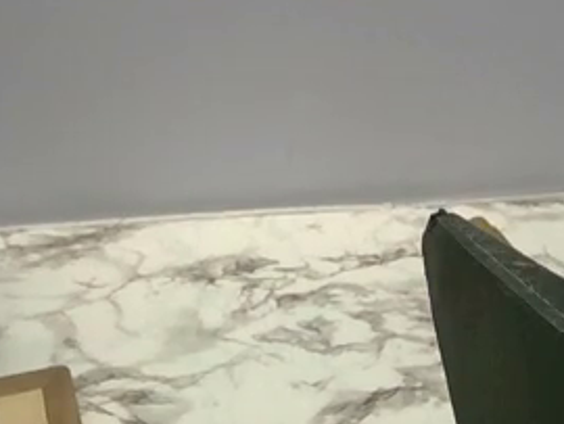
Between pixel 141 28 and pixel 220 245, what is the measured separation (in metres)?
0.218

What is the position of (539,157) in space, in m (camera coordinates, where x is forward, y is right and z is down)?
(0.871, 0.268, -0.058)

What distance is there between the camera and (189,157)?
0.782 metres

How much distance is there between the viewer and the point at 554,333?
0.096m

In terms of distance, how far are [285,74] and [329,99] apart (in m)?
0.053

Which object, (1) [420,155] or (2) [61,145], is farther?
(1) [420,155]

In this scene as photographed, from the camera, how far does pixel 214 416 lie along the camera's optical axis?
0.616 meters

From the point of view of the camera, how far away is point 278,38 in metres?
0.728

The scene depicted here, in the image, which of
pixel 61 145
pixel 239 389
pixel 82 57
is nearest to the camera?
pixel 239 389

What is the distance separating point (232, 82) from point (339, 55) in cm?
10.2

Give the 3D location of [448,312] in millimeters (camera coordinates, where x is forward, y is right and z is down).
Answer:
(141, 28, 16)

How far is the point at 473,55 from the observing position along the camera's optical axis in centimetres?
78.0

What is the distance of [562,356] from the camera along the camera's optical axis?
94mm

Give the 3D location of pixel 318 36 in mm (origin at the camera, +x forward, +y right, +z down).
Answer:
(735, 33, -159)

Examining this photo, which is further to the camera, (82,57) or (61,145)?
(61,145)

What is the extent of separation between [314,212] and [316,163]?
0.050 meters

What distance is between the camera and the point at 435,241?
14.8 cm

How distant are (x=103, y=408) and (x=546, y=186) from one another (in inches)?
20.88

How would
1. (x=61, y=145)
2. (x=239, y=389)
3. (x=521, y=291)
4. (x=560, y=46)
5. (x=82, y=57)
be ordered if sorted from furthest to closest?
1. (x=560, y=46)
2. (x=61, y=145)
3. (x=82, y=57)
4. (x=239, y=389)
5. (x=521, y=291)

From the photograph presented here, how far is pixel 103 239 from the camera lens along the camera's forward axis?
0.773m

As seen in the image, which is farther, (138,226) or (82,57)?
(138,226)

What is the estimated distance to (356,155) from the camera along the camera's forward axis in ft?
2.694

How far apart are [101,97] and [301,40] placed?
0.189 meters
